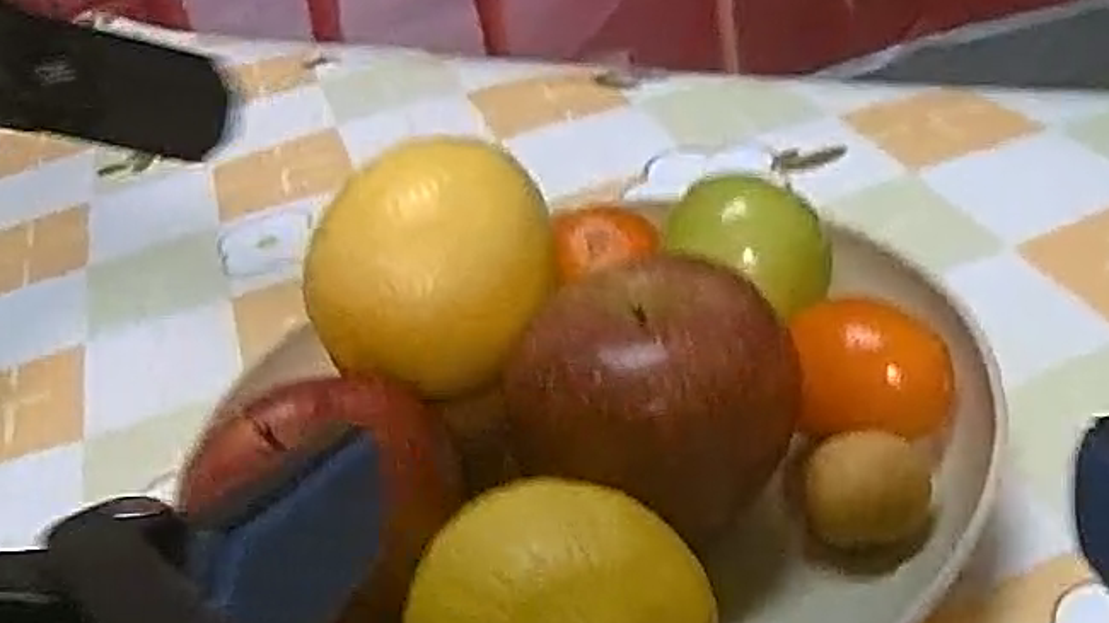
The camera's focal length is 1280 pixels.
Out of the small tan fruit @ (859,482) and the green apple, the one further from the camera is the green apple.
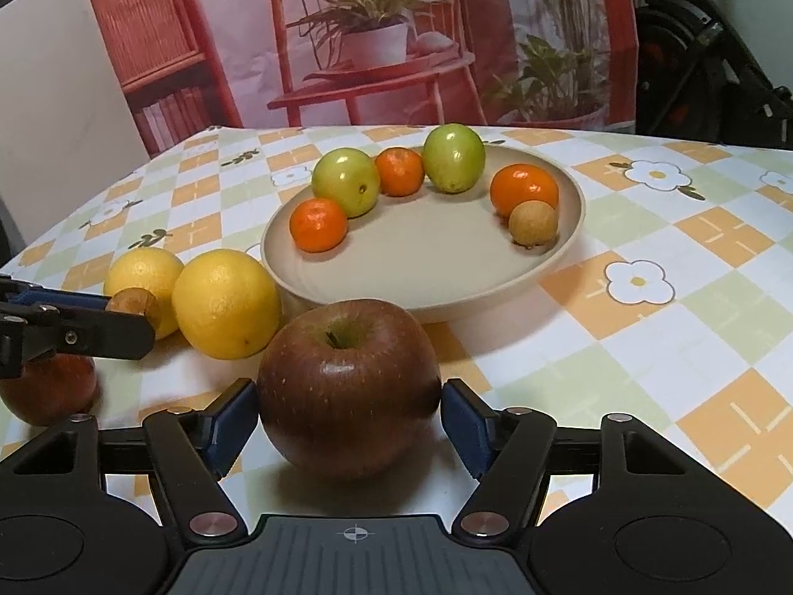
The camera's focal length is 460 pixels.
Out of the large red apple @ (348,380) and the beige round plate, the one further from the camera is the beige round plate.
